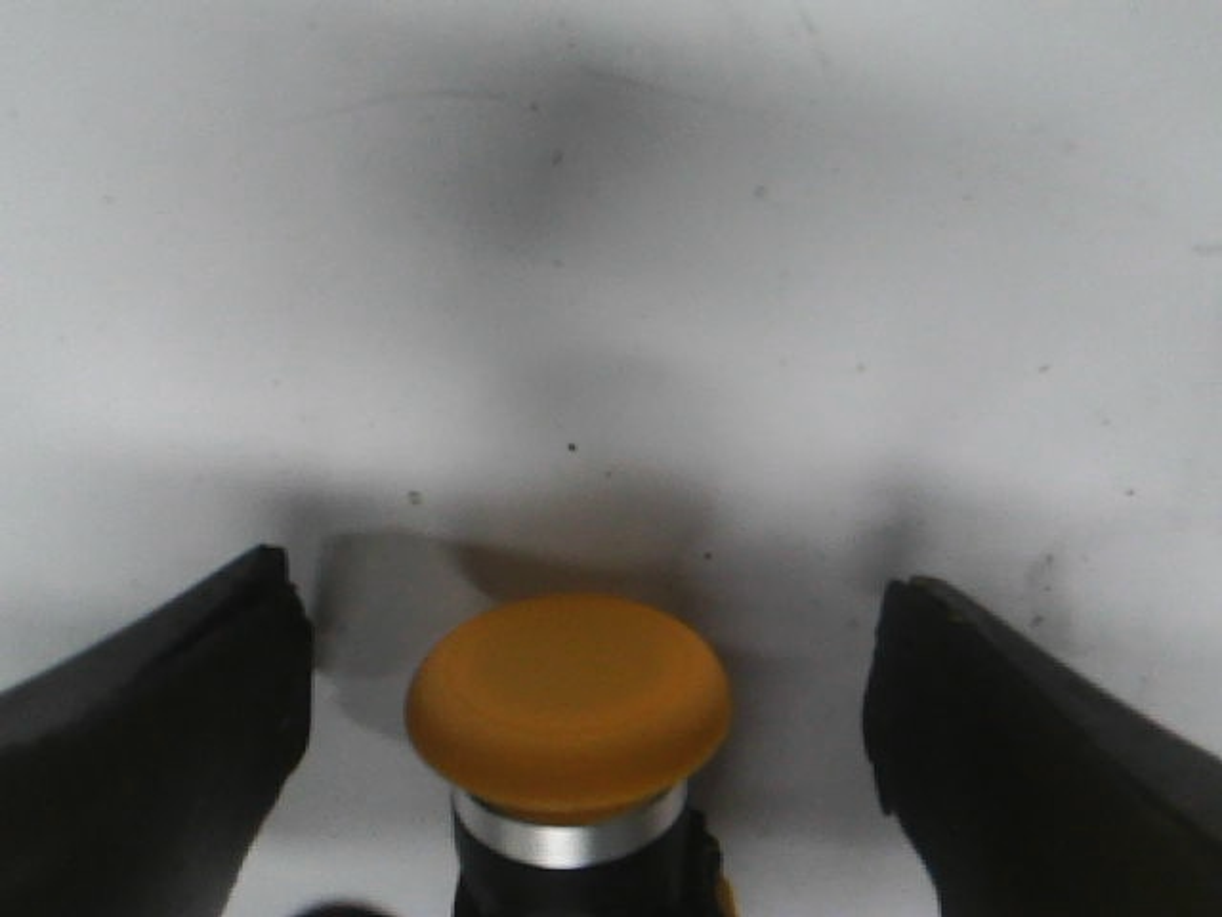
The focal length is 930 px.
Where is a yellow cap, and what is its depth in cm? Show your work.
Position in the image: (562, 707)
Opposite edges: (438, 770), (701, 638)
Size in the image = sqrt((701 - 438)^2 + (770 - 638)^2) = 294 px
True size ≈ 3.6 cm
Distance from the camera = focal length * true size / size in the image = 930 * 3.6 / 294 = 11.4 cm
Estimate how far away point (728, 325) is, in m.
0.126
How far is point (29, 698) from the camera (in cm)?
7.5
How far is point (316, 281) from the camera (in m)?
0.120
